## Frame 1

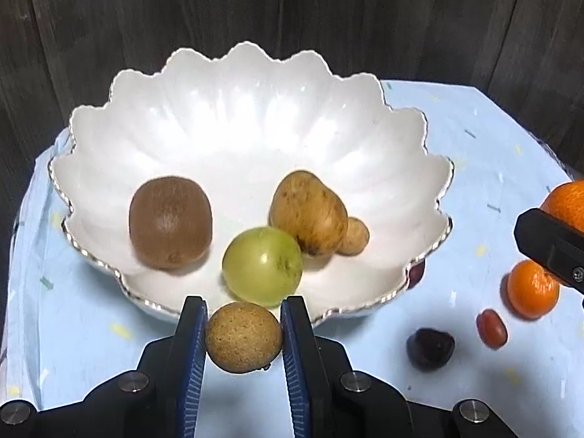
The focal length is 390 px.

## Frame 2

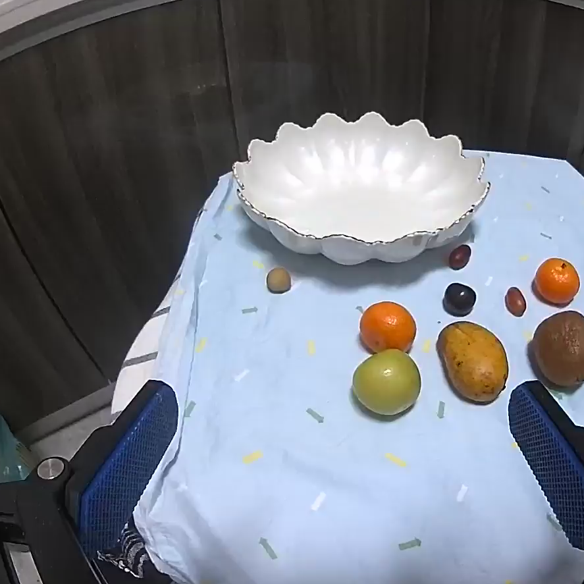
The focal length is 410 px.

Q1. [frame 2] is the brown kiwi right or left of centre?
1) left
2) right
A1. 2

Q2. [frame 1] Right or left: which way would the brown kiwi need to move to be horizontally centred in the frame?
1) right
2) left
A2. 1

